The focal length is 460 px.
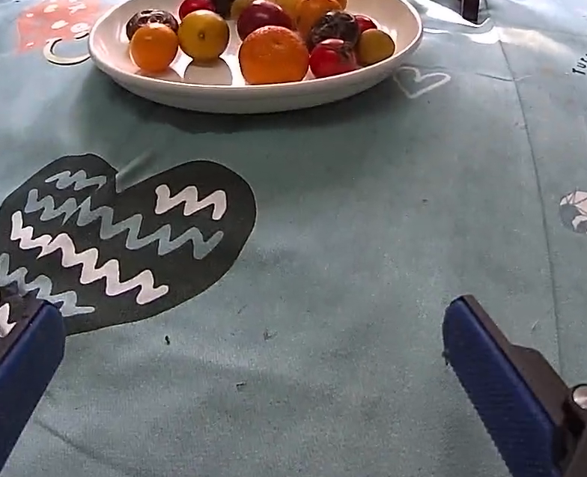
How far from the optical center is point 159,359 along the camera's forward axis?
169 millimetres

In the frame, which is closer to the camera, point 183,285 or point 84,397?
point 84,397

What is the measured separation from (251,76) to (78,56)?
0.178m

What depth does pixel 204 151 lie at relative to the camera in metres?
0.249

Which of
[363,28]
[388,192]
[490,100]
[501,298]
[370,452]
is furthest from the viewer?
[363,28]

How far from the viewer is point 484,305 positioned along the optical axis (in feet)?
0.578

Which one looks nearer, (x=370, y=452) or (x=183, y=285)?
(x=370, y=452)

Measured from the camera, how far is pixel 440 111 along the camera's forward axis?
0.906 feet

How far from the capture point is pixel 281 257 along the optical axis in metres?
0.202

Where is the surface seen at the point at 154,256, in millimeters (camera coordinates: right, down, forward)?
(-63, 9, 205)

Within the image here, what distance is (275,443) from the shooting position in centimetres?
14.6

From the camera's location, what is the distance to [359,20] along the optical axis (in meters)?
0.311

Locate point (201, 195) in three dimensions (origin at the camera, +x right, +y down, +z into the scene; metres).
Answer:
(-0.046, -0.021, 0.228)

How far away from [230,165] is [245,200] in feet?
0.090

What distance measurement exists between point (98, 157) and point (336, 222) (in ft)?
0.475

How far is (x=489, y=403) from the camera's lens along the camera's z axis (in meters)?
0.092

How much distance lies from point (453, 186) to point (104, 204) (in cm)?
18.1

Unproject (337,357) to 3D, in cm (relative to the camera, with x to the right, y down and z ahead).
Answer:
(1.7, 4.4, 16.7)

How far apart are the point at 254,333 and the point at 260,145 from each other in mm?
117

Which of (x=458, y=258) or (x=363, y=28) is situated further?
(x=363, y=28)

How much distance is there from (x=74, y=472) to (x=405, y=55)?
11.00 inches

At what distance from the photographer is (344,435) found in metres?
0.146

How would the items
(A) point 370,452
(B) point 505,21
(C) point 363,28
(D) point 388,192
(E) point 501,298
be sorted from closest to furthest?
(A) point 370,452
(E) point 501,298
(D) point 388,192
(C) point 363,28
(B) point 505,21
